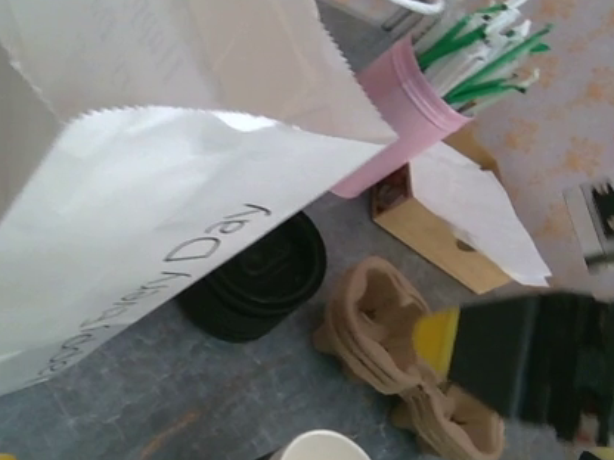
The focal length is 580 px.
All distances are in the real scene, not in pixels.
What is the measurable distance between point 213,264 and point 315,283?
0.19 meters

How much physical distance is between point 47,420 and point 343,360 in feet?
0.85

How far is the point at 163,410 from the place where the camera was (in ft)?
1.24

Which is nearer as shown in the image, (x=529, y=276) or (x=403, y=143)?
(x=403, y=143)

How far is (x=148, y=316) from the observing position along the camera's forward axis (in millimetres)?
404

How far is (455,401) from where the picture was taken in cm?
55.9

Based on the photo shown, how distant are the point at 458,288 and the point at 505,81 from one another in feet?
0.90

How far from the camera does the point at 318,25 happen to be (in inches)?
7.07

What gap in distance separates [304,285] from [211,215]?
0.23m

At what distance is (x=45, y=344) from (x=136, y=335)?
0.16 metres

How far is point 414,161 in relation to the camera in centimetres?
68.4

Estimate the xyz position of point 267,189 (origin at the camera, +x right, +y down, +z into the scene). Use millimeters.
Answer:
(-12, -12, 173)

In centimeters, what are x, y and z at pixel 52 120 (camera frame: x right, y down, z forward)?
(-4.1, -1.7, 9.2)

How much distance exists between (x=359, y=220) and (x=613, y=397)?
42.4cm

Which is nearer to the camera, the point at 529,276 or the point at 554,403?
the point at 554,403

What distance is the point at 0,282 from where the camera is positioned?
141 mm

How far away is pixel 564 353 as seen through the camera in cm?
25.3

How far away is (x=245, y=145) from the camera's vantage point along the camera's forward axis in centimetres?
13.7

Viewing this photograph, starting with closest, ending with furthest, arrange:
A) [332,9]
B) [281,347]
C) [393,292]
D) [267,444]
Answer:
[267,444] → [281,347] → [393,292] → [332,9]

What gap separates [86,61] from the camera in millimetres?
271

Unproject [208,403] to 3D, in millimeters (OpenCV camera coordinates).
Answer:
(-71, 124, 407)

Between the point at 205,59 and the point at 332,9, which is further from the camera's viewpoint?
the point at 332,9

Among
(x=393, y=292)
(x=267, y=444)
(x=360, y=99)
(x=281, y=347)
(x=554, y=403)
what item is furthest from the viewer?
(x=393, y=292)
